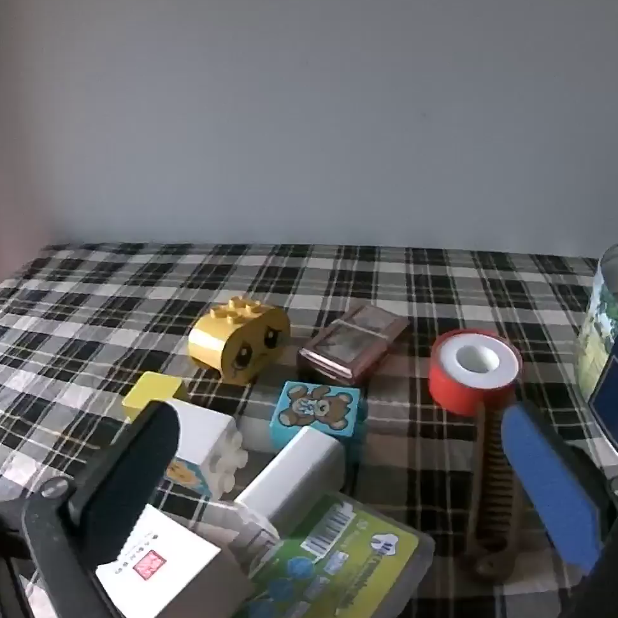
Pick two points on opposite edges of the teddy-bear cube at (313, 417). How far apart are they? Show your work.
Real size: about 4.1 cm
Edge pixels: (272, 413), (358, 423)
Apparent size = sqrt((358 - 272)^2 + (423 - 413)^2) = 87 px
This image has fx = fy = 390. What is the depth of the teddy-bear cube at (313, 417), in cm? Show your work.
Distance = focal length * real size / apparent size = 390 * 4.1 / 87 = 18.4 cm
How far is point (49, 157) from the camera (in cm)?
40.2
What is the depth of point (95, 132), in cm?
38.3
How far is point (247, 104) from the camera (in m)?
0.357
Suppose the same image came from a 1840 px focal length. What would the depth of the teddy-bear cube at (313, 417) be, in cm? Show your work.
Distance = focal length * real size / apparent size = 1840 * 4.1 / 87 = 86.7 cm
